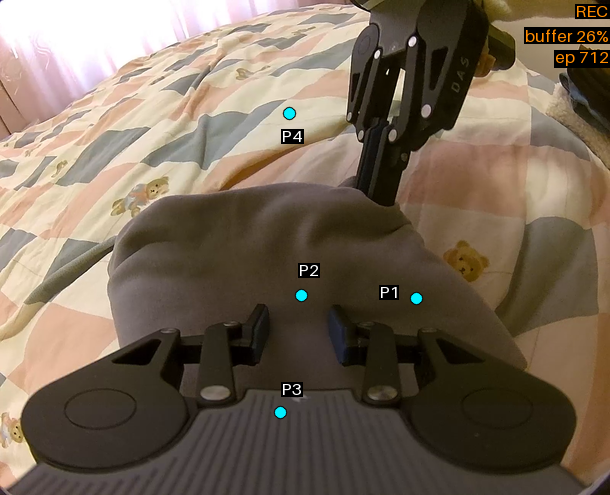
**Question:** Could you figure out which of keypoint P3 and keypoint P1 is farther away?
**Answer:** keypoint P1

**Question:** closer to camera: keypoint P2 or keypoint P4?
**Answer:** keypoint P2

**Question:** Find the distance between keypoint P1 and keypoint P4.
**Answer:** 30.3cm

